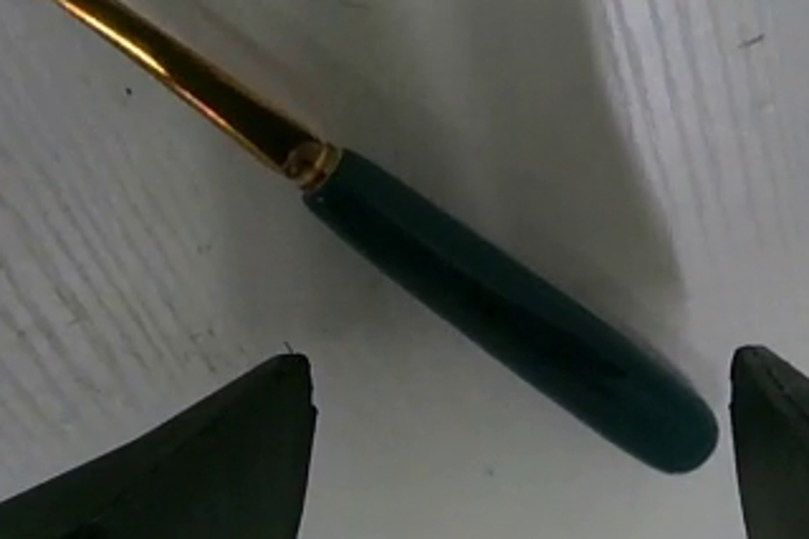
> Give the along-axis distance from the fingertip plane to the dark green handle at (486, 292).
12mm
